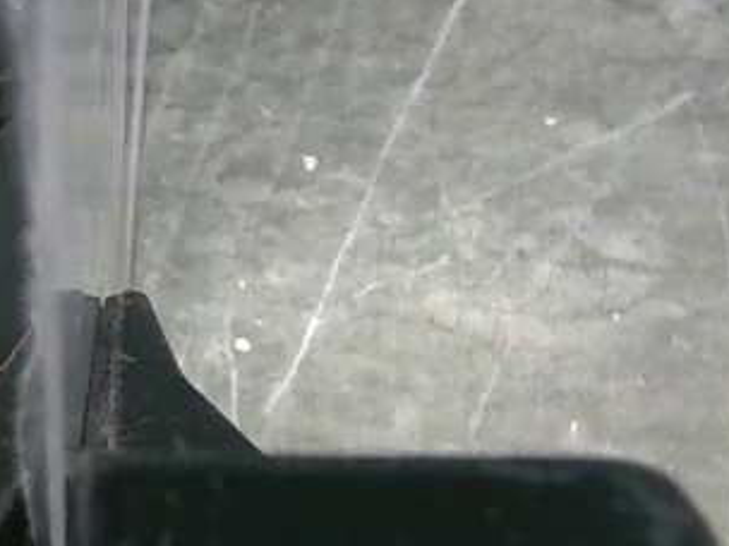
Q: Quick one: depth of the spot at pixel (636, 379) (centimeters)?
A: 40.5 centimeters
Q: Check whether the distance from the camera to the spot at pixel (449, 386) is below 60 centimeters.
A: yes
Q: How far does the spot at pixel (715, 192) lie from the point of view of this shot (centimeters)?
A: 37.3 centimeters
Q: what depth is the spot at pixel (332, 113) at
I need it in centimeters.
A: 42.2 centimeters
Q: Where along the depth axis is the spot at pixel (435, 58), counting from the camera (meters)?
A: 0.398 meters
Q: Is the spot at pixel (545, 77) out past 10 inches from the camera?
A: yes
